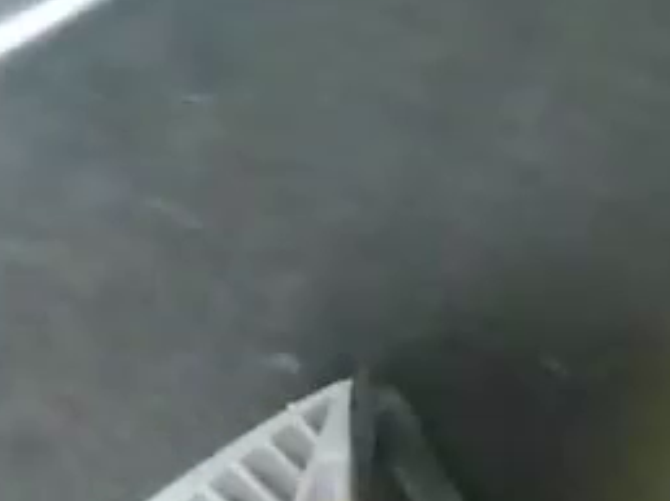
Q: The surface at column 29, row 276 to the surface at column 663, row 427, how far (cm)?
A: 6.6 centimeters.
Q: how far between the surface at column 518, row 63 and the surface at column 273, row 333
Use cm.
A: 3.6 centimeters.
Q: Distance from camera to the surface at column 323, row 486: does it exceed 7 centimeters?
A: Yes.
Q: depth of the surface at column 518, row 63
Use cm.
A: 11.1 centimeters.
